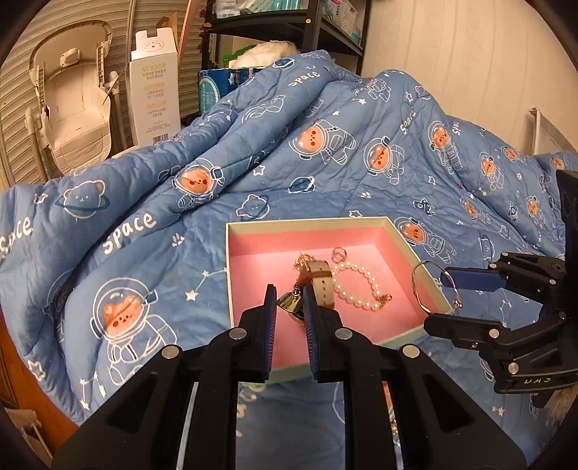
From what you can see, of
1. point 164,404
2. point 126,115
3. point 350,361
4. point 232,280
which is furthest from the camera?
point 126,115

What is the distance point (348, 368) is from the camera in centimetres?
6.4

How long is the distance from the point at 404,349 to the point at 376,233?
0.767 feet

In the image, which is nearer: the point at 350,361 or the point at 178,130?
the point at 350,361

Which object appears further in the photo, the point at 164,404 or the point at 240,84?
the point at 240,84

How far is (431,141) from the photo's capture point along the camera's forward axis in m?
0.40

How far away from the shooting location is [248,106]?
0.39 metres

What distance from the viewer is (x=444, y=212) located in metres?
0.39

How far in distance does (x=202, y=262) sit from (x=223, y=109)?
31.1cm

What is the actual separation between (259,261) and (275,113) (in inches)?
9.51

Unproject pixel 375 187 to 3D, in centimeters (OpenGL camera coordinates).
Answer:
(16.7, 8.7, -39.7)

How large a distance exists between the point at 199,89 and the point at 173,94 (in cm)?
12.4

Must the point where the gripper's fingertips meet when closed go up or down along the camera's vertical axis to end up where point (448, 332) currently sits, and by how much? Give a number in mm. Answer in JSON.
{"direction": "down", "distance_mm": 27}

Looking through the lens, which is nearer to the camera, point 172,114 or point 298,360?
point 298,360

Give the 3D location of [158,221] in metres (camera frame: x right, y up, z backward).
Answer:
(-0.154, 0.014, -0.232)

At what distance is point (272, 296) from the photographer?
0.11 meters

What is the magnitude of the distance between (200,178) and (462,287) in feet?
1.08

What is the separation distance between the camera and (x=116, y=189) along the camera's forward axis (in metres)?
0.19

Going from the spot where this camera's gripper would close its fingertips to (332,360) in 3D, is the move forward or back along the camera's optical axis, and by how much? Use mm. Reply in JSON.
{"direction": "back", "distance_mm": 61}

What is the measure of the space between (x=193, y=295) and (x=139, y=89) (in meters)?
0.46

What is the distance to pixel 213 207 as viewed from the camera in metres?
0.30

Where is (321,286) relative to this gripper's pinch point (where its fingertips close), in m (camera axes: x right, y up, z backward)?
(0.026, -0.007, -0.038)

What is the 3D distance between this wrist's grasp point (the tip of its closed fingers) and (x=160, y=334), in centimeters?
12.6

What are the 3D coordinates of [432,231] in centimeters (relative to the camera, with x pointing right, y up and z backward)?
(25.4, 0.3, -33.4)

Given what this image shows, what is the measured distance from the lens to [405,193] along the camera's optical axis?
40.8 cm

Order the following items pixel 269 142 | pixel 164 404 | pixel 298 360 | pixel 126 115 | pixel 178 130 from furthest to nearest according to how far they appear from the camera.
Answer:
pixel 126 115, pixel 178 130, pixel 269 142, pixel 298 360, pixel 164 404

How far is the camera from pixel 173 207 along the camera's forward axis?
248 mm
